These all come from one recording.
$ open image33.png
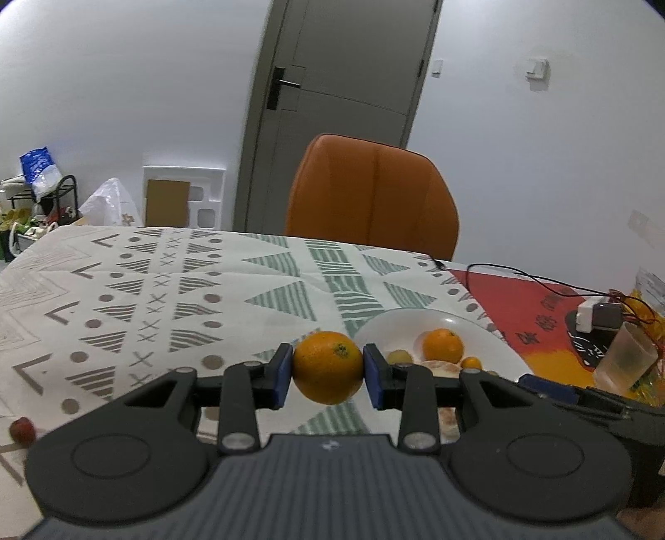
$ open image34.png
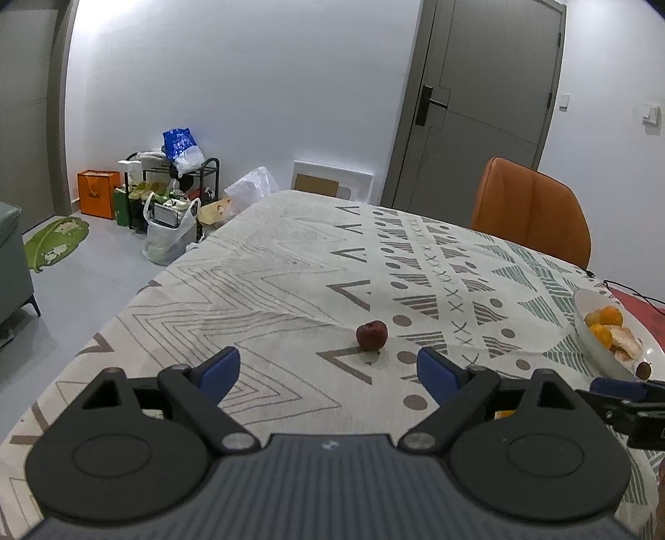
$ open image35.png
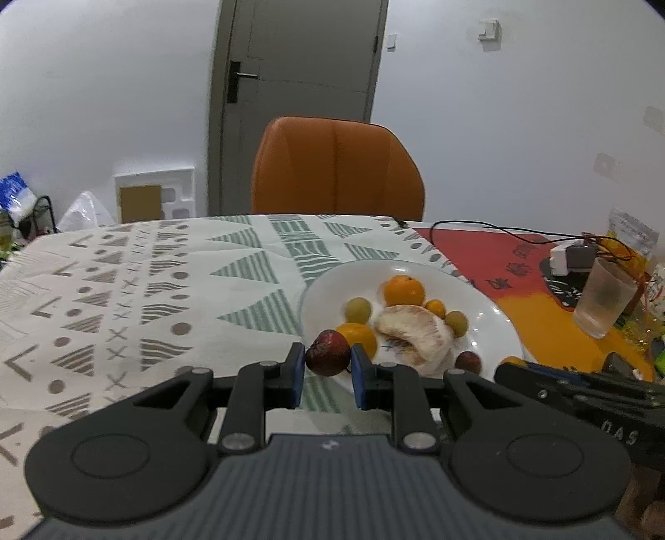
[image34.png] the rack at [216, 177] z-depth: 1750 mm
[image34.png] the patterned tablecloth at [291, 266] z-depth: 324 mm
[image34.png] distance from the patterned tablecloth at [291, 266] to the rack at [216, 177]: 1683 mm
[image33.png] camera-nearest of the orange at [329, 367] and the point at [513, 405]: The point at [513, 405]
